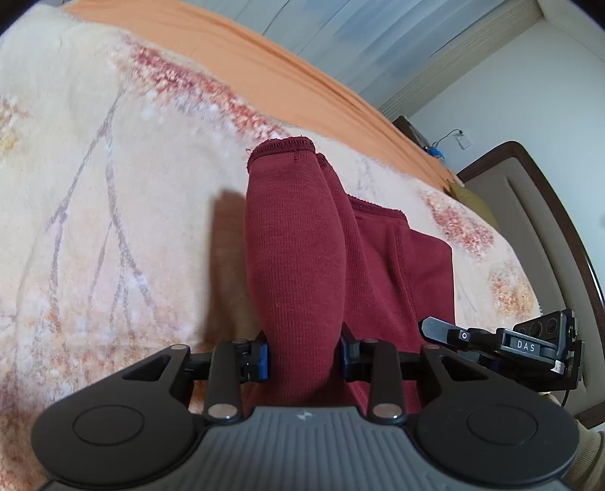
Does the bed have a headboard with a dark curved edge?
Yes, there is a headboard with a dark curved edge on the right.
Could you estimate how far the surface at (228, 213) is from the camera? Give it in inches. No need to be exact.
Approximately 8 inches.
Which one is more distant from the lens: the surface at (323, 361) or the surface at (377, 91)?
The surface at (377, 91) is further.
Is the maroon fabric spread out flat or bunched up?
The maroon fabric is bunched up.
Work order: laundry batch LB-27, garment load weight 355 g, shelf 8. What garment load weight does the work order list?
The work order lists a garment load weight of 355 g.
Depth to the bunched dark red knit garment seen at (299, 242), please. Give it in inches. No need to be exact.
The depth is 5 inches.
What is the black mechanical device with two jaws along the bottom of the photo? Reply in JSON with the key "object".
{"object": "gripper"}
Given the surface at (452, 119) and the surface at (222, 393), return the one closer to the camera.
The surface at (222, 393) is closest.
